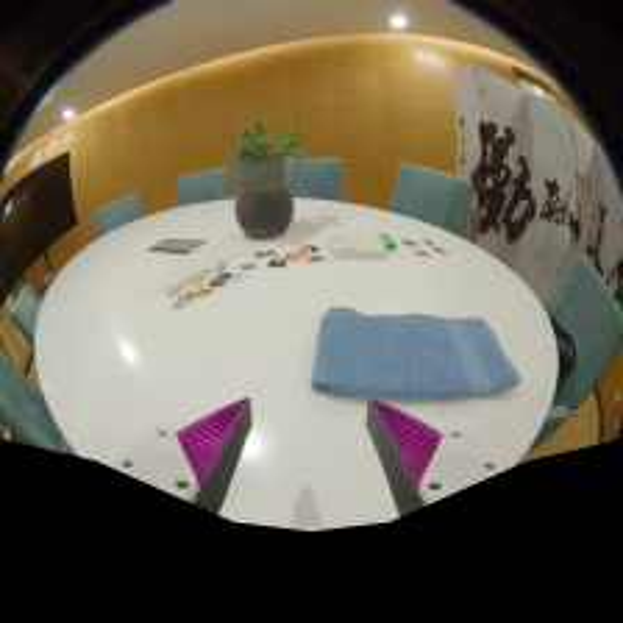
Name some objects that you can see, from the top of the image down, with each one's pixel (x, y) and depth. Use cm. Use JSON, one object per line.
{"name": "teal chair", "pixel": [321, 179], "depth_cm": 148.6}
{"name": "teal chair", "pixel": [207, 184], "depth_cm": 159.3}
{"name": "teal chair", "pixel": [438, 198], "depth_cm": 111.5}
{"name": "dark gray vase", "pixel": [265, 207], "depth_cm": 69.4}
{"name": "green potted plant", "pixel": [265, 207], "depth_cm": 69.4}
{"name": "gray notebook", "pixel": [179, 246], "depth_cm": 80.1}
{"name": "blue towel", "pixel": [357, 354], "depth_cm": 35.0}

